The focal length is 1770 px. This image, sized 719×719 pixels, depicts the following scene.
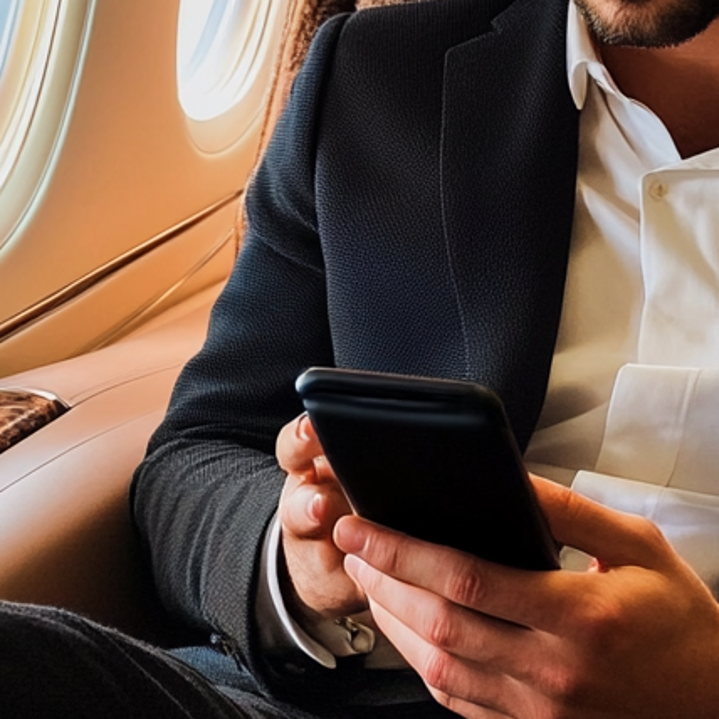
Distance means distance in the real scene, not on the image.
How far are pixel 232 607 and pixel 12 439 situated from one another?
754 millimetres

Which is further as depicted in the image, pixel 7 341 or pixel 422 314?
pixel 7 341

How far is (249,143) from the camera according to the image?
11.8ft

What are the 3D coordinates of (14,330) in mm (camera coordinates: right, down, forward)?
(-527, -46, 2714)

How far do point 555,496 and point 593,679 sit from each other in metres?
0.11

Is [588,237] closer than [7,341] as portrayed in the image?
Yes

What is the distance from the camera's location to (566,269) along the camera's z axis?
1.42 meters

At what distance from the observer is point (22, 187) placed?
2.75 m

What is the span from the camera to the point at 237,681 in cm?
146

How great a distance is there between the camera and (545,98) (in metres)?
1.47

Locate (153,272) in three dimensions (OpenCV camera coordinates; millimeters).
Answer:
(-373, -158, 3214)

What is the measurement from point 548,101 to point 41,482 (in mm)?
603

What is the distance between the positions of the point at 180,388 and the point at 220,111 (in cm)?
197

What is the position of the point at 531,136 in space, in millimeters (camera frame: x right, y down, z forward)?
(142, -183, 1450)

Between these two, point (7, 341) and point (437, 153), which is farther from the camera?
point (7, 341)

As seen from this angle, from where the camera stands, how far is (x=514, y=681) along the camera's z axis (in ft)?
3.55

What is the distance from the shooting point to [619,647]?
1045 mm

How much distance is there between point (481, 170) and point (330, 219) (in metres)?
0.14

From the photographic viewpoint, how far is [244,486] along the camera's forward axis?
1445 millimetres

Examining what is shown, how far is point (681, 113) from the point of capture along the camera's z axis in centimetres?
148

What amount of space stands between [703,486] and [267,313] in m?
0.43
